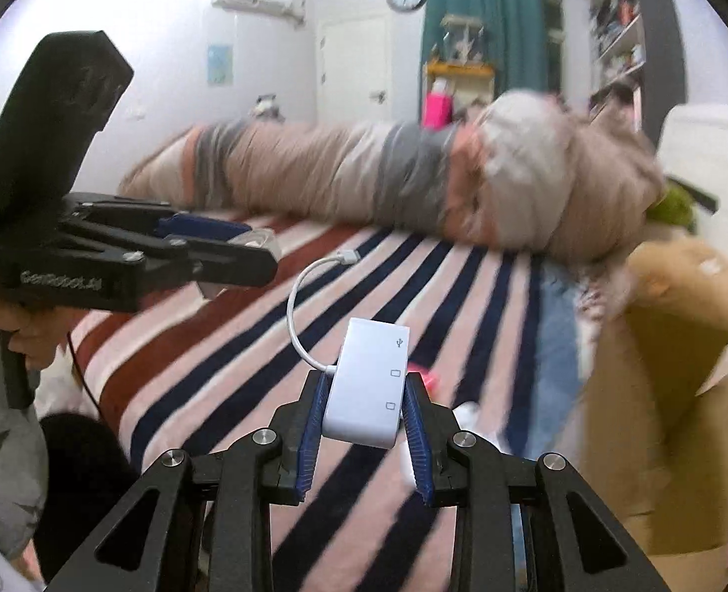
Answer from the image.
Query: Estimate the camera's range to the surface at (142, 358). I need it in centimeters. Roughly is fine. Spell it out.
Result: Thirty-three centimetres
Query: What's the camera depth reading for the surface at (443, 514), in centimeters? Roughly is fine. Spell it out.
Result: Twenty centimetres
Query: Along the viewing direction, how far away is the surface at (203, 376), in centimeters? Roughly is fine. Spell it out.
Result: Thirty-two centimetres
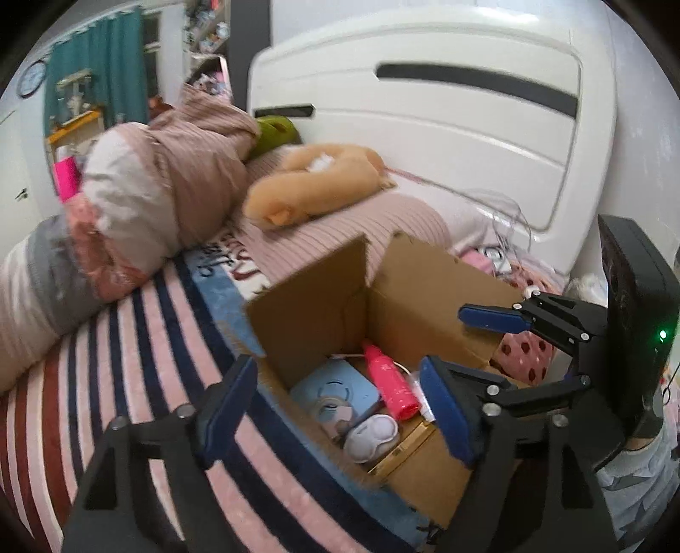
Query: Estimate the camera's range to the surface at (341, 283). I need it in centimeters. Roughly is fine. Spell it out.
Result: Twenty-five centimetres
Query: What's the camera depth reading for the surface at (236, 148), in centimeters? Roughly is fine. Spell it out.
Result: Fifty-three centimetres
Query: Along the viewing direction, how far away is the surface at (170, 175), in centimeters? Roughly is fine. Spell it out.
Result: Forty-one centimetres
